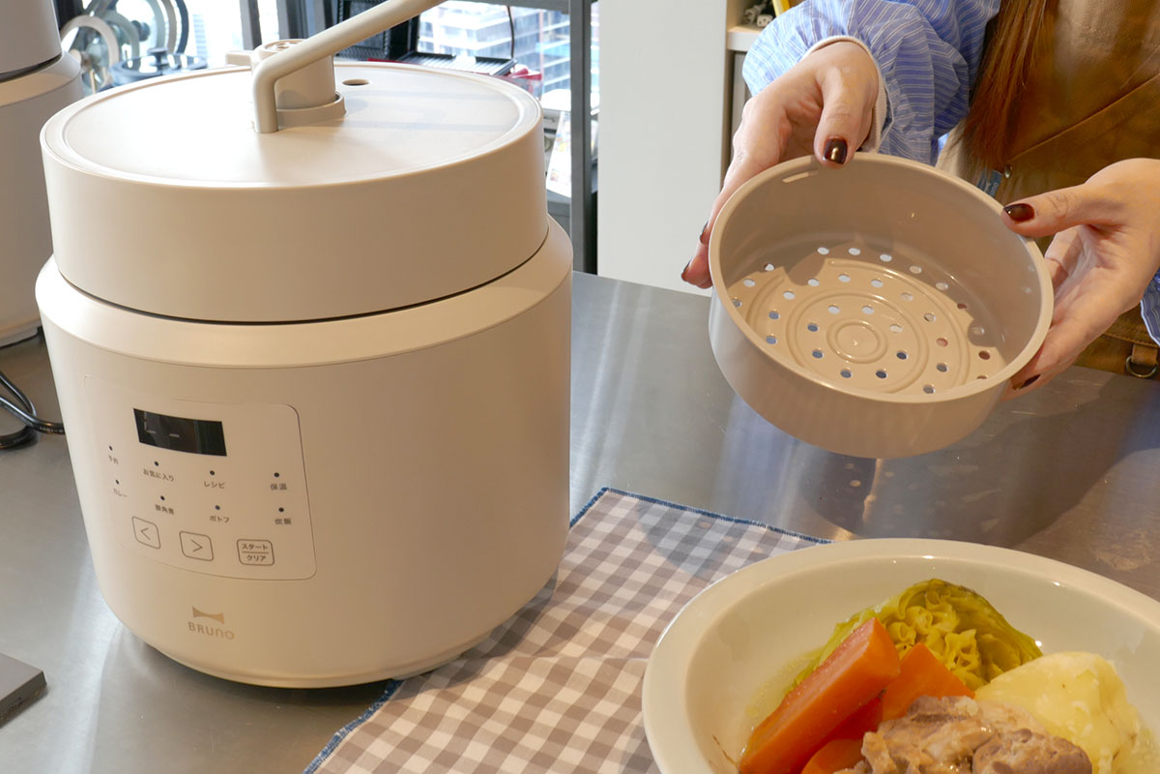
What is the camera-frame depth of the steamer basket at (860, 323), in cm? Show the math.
Edges: (709, 309), (1052, 309)
Physical size parallel to the image plane ≈ 16.6 cm
Size in the image = 1052 − 709 = 343 px
Focal length ≈ 1350 px
Distance = focal length × physical size ÷ size in the image = 1350 × 16.6 ÷ 343 = 65.3 cm
